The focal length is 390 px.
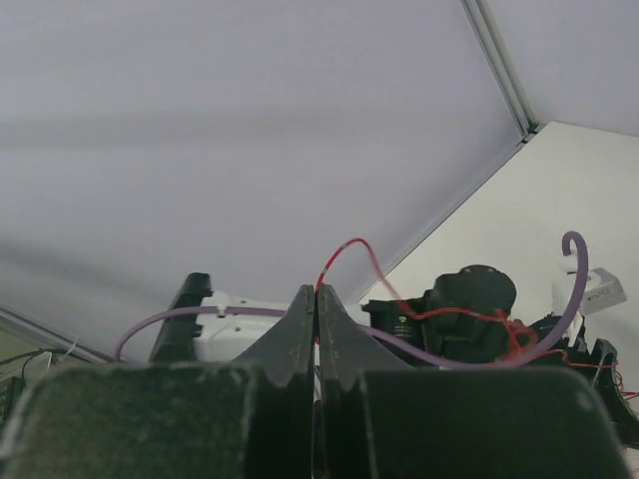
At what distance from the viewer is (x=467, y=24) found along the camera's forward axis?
75.2 cm

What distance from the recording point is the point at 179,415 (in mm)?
31

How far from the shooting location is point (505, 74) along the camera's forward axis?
2.649ft

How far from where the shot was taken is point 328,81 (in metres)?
0.712

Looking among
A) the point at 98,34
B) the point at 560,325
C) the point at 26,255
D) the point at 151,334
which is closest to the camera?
the point at 560,325

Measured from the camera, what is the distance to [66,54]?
0.563m

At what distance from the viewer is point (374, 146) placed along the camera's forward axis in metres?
0.801

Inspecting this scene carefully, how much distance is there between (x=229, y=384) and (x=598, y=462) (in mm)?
29

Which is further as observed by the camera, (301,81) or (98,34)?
(301,81)

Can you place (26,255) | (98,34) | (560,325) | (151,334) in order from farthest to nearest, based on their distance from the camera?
(151,334) > (26,255) > (98,34) > (560,325)

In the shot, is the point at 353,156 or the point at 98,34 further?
the point at 353,156

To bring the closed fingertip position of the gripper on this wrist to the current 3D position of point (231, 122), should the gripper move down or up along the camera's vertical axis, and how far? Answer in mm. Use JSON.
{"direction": "up", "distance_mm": 234}

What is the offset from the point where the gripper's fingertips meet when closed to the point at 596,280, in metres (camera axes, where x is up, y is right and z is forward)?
(-0.017, 0.267, 0.221)

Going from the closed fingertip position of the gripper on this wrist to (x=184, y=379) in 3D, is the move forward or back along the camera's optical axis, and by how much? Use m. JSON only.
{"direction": "back", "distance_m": 0.116}

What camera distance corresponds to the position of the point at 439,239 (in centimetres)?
83.2

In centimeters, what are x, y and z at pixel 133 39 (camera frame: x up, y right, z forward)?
(31.0, -28.3, 58.2)

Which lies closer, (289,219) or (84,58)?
(84,58)

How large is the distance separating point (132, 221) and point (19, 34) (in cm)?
30.9

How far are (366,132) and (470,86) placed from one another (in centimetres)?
24.9

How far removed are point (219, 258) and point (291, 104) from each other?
33.6 centimetres

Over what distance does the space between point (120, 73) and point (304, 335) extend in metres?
0.654

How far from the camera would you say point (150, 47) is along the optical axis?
59.4cm

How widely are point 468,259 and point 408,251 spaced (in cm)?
16.7

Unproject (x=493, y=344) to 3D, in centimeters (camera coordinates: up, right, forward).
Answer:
(-9.6, 16.6, 37.2)

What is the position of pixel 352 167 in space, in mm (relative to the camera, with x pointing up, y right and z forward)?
(161, 67, 806)

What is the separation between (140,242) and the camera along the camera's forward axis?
727 millimetres

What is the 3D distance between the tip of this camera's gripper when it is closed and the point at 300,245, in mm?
699
